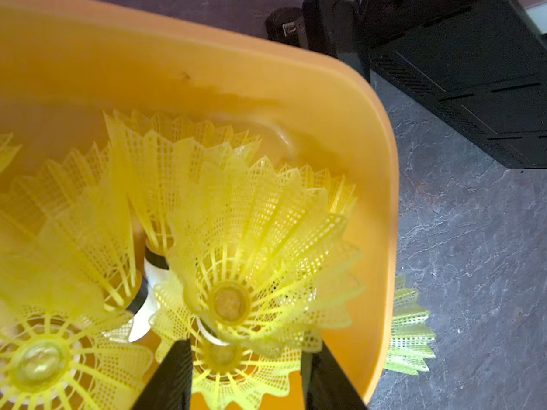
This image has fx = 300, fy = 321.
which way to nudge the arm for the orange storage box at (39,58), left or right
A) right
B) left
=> B
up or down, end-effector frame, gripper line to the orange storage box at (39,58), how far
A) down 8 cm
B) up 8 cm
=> B
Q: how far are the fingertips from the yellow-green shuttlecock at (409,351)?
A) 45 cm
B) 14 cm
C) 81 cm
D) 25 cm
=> B
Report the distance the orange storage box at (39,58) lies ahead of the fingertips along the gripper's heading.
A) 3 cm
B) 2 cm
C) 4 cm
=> C
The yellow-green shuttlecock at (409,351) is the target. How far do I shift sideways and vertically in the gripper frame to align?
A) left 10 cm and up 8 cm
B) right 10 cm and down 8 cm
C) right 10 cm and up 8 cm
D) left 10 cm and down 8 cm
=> B
